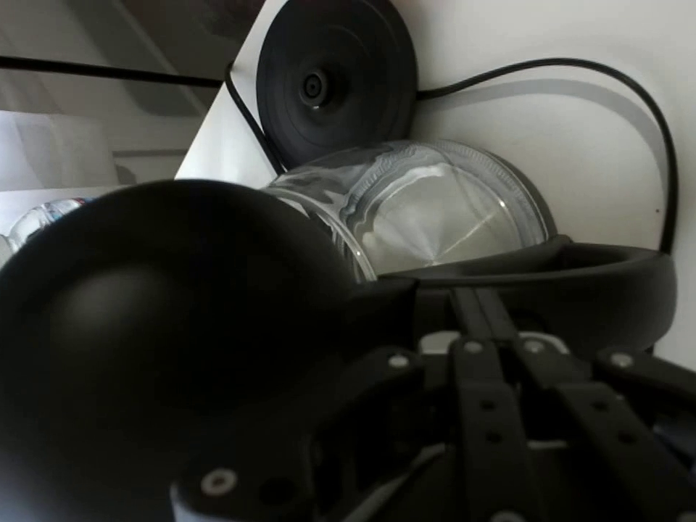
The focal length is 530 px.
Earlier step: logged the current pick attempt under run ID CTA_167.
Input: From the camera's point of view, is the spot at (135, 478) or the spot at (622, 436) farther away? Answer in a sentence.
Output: Of the two, the spot at (622, 436) and the spot at (135, 478), the farther is the spot at (135, 478).
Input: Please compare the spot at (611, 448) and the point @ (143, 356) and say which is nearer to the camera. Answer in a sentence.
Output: Comparing how far the spot at (611, 448) and the point @ (143, 356) are from the camera, the nearer is the spot at (611, 448).
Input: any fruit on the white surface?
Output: No, there's no fruit on it.
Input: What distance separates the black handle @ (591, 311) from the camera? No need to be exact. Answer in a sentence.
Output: The black handle @ (591, 311) has a depth from the camera of 17 centimetres.
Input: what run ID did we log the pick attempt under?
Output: The pick attempt was logged under run ID CTA_167.
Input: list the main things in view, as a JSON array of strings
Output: ["black rounded object with a loop handle", "clear round container", "black round disc base", "black cord", "white surface", "black gripper"]
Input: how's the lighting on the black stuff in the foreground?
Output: Dim, heavily shadowed
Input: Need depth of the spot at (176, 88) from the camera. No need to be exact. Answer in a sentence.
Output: From the lens, the spot at (176, 88) is about 176 centimetres away.
